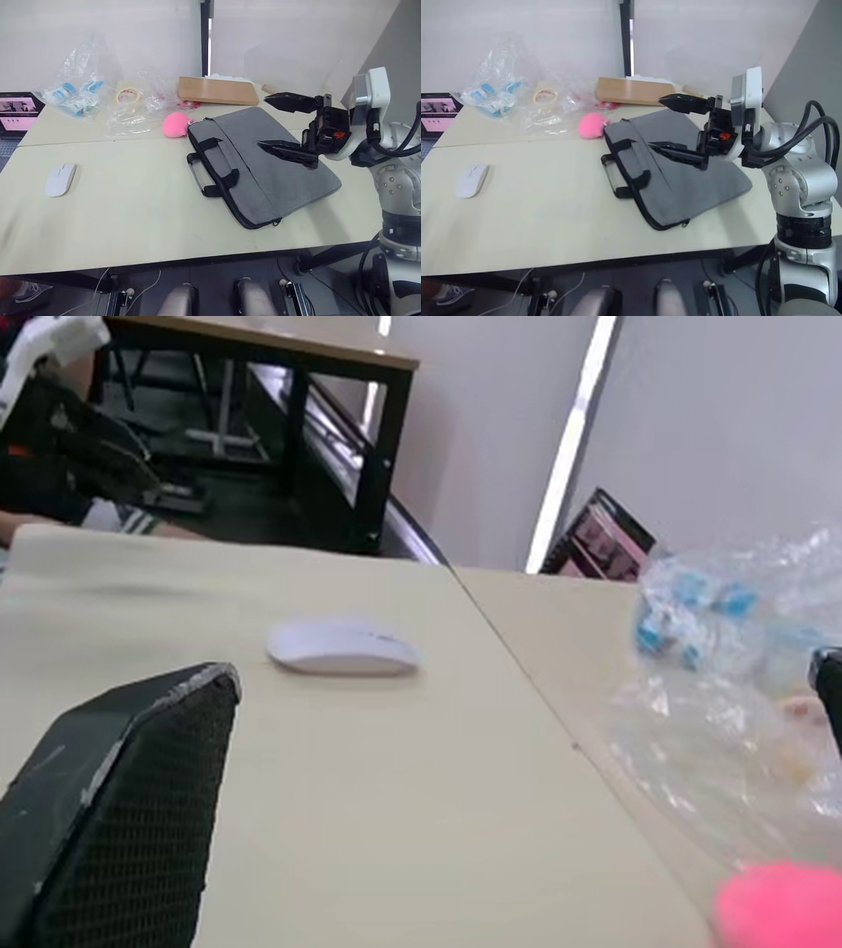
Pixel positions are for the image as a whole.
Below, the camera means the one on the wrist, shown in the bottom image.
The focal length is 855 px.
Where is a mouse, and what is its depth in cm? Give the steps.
Location: (344, 647)
Endpoints: (266, 647), (413, 647)
Apparent size = 413 − 266 = 147 px
Physical size ≈ 11.1 cm
Depth = focal length × physical size ÷ apparent size = 855 × 11.1 ÷ 147 = 64.6 cm
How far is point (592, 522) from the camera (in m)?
1.264
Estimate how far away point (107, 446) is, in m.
0.553
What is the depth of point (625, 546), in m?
1.156
